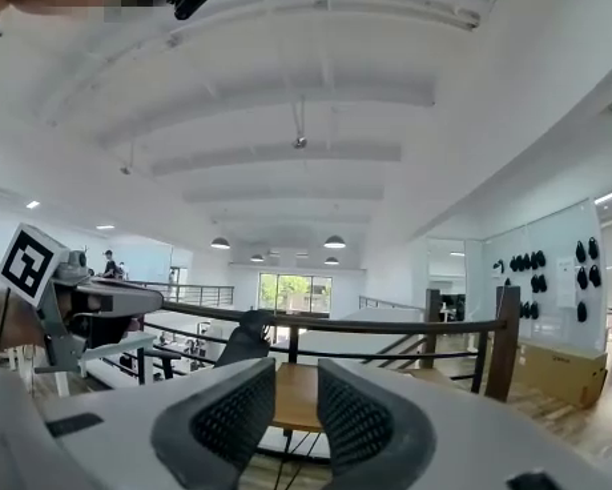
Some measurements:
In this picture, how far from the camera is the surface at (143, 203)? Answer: 445.7 centimeters.
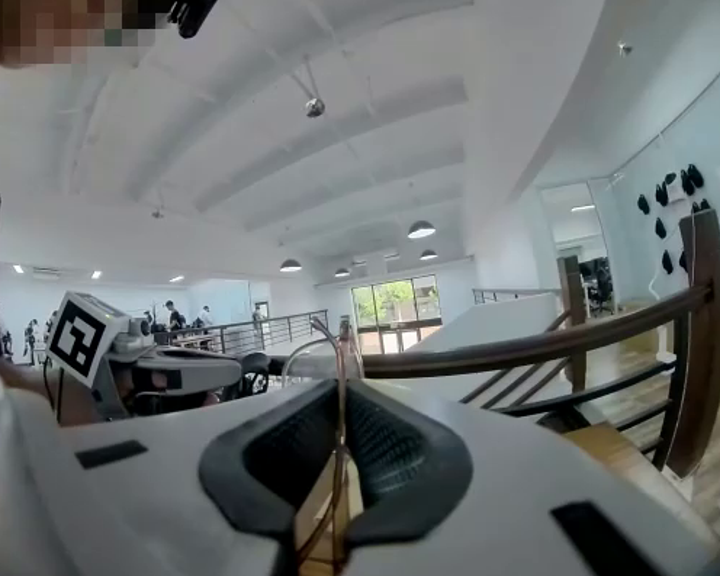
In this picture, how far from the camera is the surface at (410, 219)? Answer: 562.2 centimeters.
